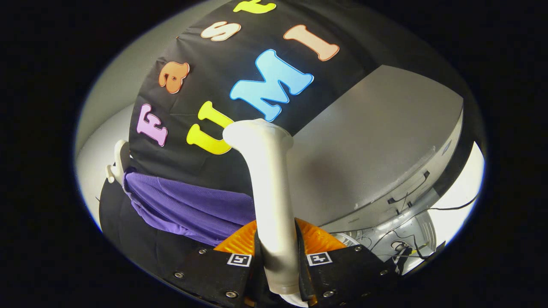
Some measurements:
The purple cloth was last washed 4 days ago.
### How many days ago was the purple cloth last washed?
4 days ago

### Report the depth value at the surface at [382, 99]. [cm]
23.5

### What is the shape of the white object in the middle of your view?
It is long and roughly cylindrical, with a wider, rounded top end.

### I'd like the distance from the camera to the surface at [301, 201]. [cm]
29.7

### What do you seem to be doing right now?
I seem to be handling a white, curved object in front of a dark cloth, possibly to work on the fabric, though the exact task isn't clear.

### Which is nearest the camera out of the spot seen at [269, 192] and the surface at [317, 169]?
spot seen at [269, 192]

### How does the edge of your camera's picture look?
The view is a rounded fisheye image with dark black areas around its edges.

